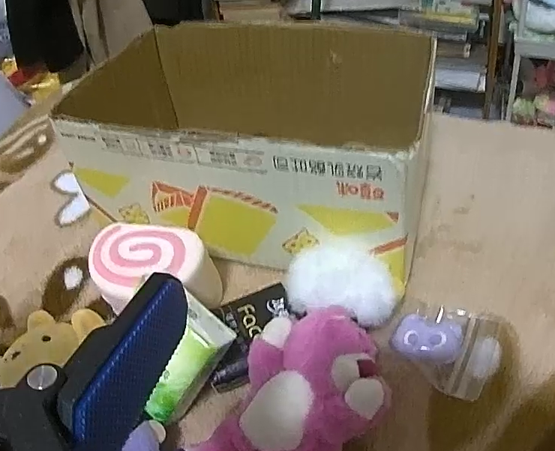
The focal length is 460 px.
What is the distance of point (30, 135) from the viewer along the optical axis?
0.527 m

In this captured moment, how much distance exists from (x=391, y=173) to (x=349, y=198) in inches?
1.16

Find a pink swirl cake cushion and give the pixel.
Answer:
(145, 264)

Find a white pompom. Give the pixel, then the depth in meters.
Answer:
(340, 280), 0.249 meters

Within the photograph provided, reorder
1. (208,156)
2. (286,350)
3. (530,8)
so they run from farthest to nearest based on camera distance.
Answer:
(530,8)
(208,156)
(286,350)

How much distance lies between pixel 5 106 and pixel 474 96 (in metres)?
1.311

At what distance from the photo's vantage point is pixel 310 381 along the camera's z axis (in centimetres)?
21.8

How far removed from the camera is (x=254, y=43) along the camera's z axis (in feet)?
1.150

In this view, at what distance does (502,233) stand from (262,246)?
0.168 meters

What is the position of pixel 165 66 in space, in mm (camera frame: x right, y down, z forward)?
(-106, -138, 395)

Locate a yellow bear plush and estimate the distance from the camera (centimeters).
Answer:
[33,347], 26.0 centimeters

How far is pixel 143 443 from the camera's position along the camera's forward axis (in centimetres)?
21.3

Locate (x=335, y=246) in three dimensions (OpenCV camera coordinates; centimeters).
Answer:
(3.3, 1.2, 26.5)

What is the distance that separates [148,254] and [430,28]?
2.913 feet

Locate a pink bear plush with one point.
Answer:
(303, 404)

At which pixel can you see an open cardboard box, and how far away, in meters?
[250, 140], 0.231 meters

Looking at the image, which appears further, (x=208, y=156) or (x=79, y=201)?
(x=79, y=201)

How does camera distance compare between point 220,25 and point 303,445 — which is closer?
point 303,445

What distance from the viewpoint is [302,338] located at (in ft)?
0.757

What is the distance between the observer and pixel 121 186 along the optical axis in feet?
1.005

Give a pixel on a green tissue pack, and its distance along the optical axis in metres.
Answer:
(185, 365), 0.225 metres

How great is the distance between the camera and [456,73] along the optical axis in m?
0.968

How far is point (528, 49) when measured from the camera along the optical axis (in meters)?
0.714
